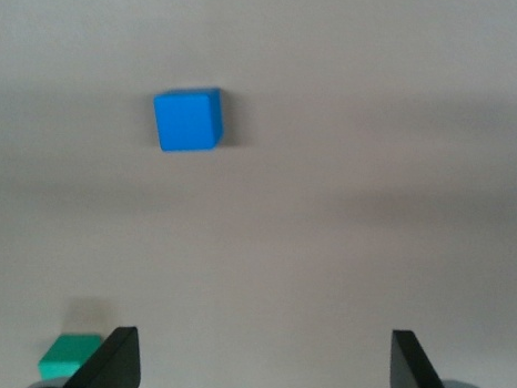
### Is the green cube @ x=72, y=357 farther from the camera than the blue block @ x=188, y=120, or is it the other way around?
Looks like the green cube.

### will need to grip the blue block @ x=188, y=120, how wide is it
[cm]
6.3 centimeters or so.

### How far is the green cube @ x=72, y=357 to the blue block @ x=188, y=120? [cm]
Around 32.2 centimeters, point to point.

